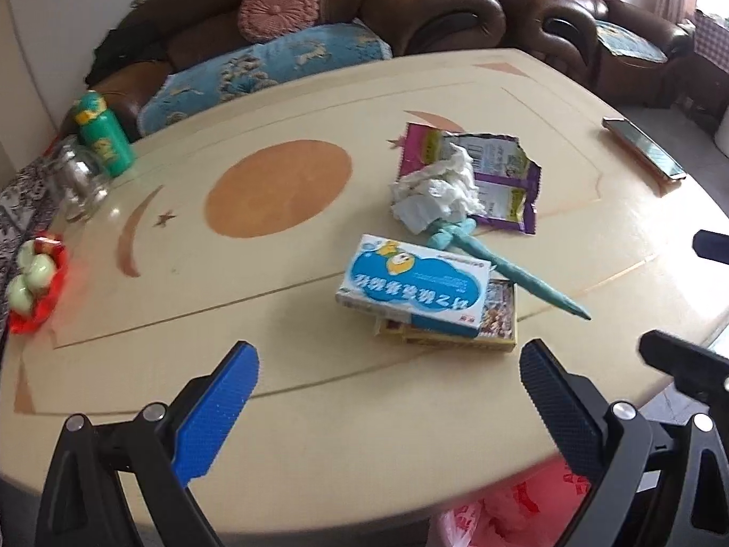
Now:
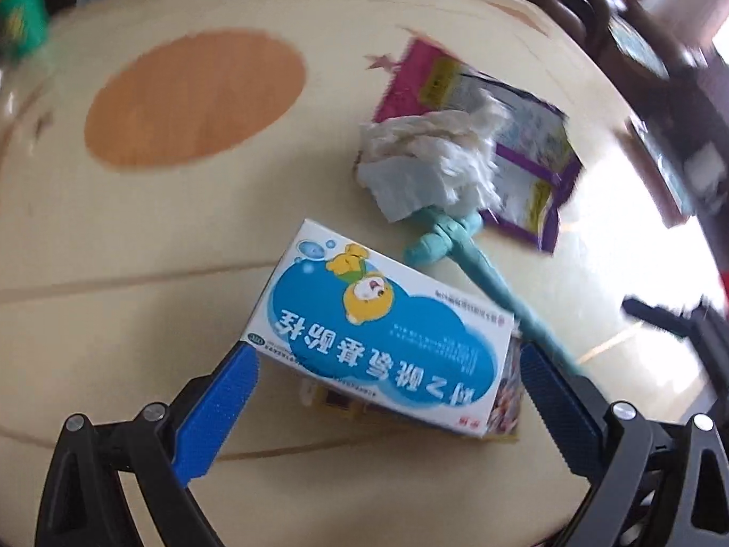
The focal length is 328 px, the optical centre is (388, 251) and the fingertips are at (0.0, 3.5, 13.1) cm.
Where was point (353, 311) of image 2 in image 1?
[392, 269]
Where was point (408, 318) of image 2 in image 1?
[423, 269]
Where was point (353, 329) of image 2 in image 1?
[393, 277]
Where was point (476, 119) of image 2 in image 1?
[450, 162]
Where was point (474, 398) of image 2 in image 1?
[468, 305]
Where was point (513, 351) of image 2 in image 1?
[501, 288]
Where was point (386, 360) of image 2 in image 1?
[413, 289]
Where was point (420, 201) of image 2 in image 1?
[430, 218]
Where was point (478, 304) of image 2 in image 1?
[465, 259]
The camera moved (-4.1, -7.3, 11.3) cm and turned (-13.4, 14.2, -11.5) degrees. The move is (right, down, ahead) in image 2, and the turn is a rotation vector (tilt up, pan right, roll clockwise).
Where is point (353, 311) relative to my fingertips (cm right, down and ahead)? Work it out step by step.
Same point in image 1: (392, 269)
Lens distortion: small
With the camera's turn undone = (392, 269) rotated by (13.4, -14.2, 11.5) degrees = (313, 183)
Disparity in y = 183 - 311 = -128 px
Pixels from centre = 183 - 251 = -68 px
Depth = (focal length * move down - pixels from centre * move ahead) / disparity = (328 * (-7.3) - (-68) * 11.3) / (-128) = (-2394.4 - (-768.4)) / (-128) = -1626 / (-128) = 12.7 cm
Right of the camera = (x - centre x) * depth / focal length = (353 - 388) * 12.7 / 328 = -1.4 cm
Down from the camera = (y - centre y) * depth / focal length = (311 - 251) * 12.7 / 328 = 2.3 cm
Offset = (right, down, depth) - fingertips = (-1.4, 2.3, 12.7) - (0.0, 3.5, 13.1) = (-1.4, -1.2, -0.4) cm
Would closing now pinch that exact spot? maybe
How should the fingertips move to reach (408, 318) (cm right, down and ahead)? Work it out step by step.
Same point in image 1: (423, 269)
Lens distortion: small
With the camera's turn undone = (423, 269) rotated by (13.4, -14.2, 11.5) degrees = (345, 190)
Disparity in y = 190 - 318 = -128 px
Pixels from centre = 190 - 251 = -61 px
Depth = (focal length * move down - pixels from centre * move ahead) / disparity = (328 * (-7.3) - (-61) * 11.3) / (-128) = (-2394.4 - (-689.3)) / (-128) = -1705.1 / (-128) = 13.3 cm
Right of the camera = (x - centre x) * depth / focal length = (408 - 388) * 13.3 / 328 = 0.8 cm
Down from the camera = (y - centre y) * depth / focal length = (318 - 251) * 13.3 / 328 = 2.7 cm
Offset = (right, down, depth) - fingertips = (0.8, 2.7, 13.3) - (0.0, 3.5, 13.1) = (0.8, -0.8, 0.2) cm
Would closing now pinch that exact spot? yes
